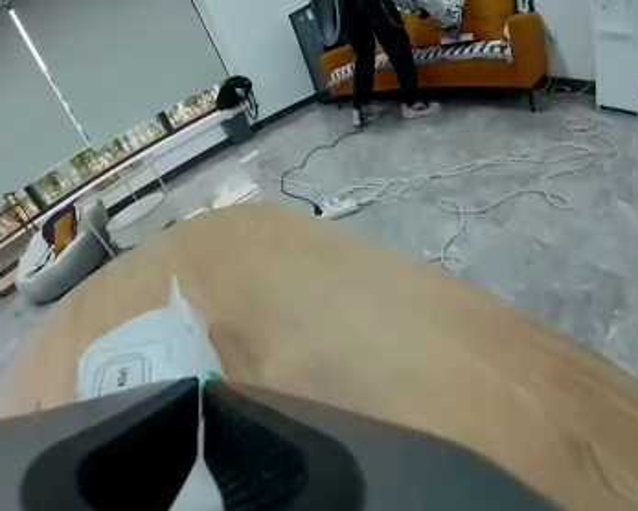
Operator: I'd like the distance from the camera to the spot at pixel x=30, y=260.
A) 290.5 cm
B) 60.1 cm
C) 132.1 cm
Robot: C
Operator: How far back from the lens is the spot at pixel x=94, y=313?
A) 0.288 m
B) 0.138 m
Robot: A
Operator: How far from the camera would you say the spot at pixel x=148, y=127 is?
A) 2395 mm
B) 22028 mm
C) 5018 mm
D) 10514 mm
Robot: A
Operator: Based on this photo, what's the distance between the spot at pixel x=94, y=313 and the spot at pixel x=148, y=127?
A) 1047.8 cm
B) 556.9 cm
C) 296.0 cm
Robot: C
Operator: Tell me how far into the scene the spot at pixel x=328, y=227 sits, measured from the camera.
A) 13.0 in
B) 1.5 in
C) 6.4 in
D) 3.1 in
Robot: A
